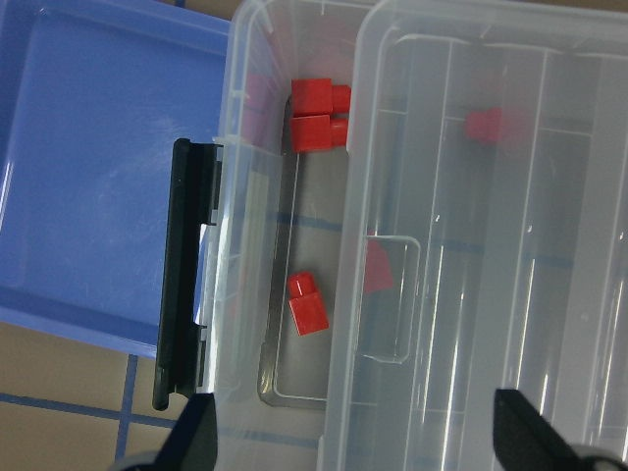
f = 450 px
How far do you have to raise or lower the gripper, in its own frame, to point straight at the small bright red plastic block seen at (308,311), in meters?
down 0.04
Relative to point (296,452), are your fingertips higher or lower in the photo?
higher
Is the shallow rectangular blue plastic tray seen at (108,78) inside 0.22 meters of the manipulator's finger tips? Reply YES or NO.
NO
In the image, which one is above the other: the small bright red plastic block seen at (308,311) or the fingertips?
the small bright red plastic block seen at (308,311)
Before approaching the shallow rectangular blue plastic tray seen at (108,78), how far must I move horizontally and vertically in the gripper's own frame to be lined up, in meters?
left 0.22 and up 0.18
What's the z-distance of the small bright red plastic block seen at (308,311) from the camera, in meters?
0.43
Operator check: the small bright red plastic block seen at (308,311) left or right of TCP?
left
